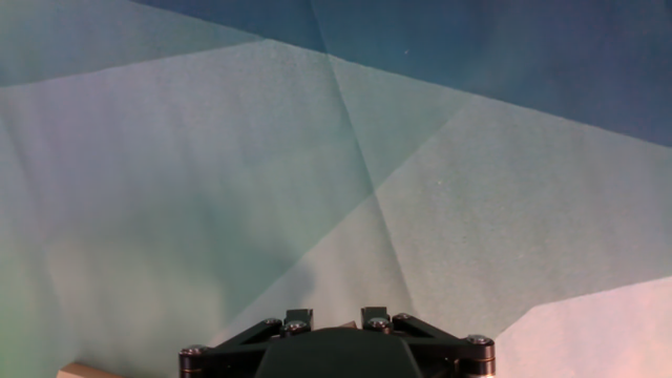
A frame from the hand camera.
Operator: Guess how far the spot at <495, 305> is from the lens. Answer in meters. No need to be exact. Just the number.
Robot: 0.30
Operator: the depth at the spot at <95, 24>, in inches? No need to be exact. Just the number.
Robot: 12
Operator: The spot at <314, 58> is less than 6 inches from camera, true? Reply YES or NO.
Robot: NO
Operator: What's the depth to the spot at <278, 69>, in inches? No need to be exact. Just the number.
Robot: 12
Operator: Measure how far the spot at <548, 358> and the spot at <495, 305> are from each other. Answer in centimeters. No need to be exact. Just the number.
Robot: 5
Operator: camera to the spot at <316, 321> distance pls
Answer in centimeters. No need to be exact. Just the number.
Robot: 30
